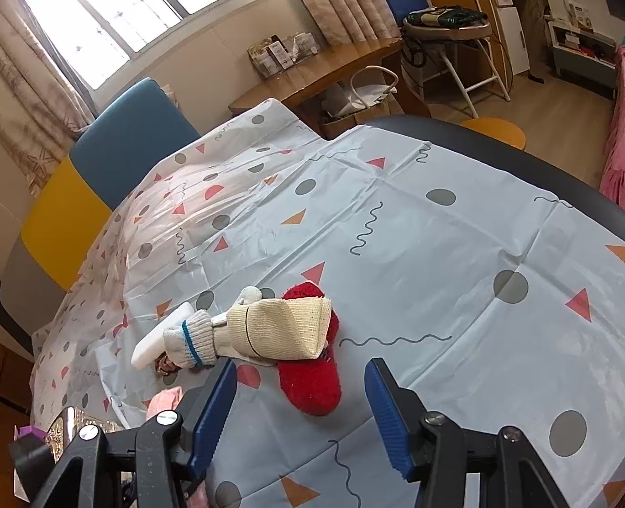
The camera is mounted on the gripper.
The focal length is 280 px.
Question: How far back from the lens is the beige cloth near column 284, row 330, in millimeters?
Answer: 170

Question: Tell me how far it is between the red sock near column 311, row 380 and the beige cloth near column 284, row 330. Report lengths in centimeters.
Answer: 4.9

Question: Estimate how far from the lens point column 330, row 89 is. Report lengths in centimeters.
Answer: 77.3

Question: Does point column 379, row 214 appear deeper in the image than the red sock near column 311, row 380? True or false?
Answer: true

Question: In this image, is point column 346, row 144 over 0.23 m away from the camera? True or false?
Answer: true

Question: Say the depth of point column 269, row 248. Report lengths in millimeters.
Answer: 336

